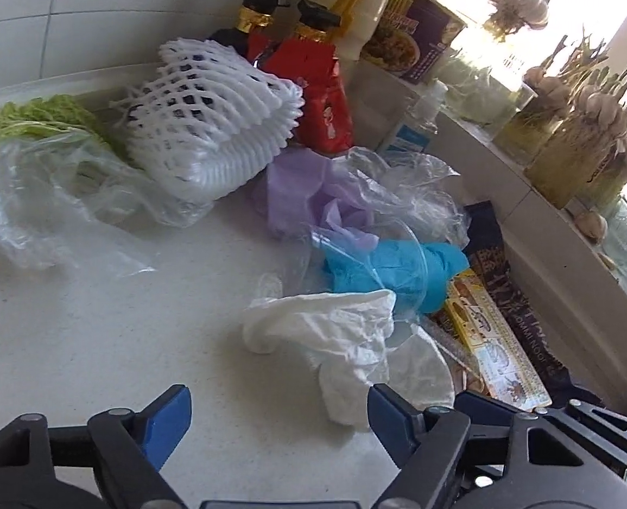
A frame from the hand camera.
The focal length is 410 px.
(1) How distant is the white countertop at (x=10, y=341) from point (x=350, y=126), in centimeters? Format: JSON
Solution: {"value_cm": 25.7}
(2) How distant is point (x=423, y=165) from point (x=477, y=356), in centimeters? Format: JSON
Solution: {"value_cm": 13.9}
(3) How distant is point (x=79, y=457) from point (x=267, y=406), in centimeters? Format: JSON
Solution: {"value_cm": 11.0}
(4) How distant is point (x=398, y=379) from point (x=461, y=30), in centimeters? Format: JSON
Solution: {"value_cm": 33.6}
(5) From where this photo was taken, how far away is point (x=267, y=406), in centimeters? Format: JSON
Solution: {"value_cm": 17.4}
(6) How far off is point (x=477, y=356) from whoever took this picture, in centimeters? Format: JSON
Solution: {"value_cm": 24.0}
